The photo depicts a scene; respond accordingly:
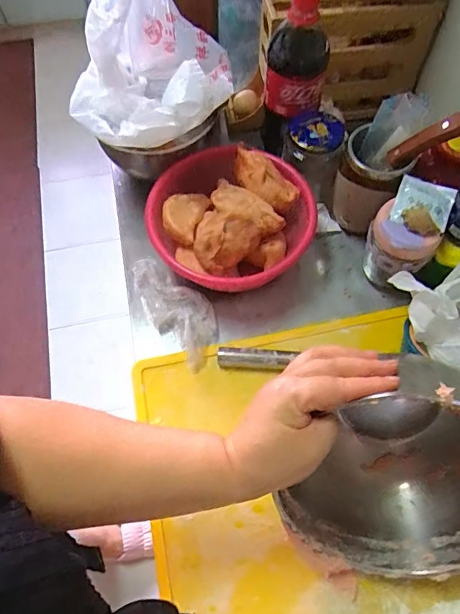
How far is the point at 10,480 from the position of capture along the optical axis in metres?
0.316

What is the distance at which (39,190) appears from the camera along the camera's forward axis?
5.952 ft

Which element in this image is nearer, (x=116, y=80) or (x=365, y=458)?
(x=365, y=458)

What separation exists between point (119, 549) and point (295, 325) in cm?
86.2

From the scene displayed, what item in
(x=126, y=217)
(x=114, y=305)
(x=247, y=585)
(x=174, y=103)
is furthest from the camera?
(x=114, y=305)

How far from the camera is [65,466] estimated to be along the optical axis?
330mm

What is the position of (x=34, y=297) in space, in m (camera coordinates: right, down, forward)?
(-0.678, -0.032, 1.616)

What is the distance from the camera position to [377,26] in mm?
671

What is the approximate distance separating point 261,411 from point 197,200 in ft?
1.208

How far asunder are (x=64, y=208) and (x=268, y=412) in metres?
1.628

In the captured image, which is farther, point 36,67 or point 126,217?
point 36,67

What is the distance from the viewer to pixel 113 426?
36.0cm

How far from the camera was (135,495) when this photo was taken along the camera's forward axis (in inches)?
13.58

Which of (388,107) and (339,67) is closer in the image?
(388,107)

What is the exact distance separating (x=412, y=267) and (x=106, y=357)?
1.154 metres

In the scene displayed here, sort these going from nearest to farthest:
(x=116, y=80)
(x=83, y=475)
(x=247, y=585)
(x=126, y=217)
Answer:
1. (x=83, y=475)
2. (x=247, y=585)
3. (x=116, y=80)
4. (x=126, y=217)

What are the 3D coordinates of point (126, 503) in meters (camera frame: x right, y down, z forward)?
(-0.077, 0.146, 0.346)

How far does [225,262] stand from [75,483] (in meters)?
0.329

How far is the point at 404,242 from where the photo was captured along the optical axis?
537 millimetres

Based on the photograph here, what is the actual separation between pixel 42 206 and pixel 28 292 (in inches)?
14.13

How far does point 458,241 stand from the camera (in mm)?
568

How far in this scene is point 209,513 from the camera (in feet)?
1.703

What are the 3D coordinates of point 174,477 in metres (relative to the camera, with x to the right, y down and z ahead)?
(-0.042, 0.129, 0.351)
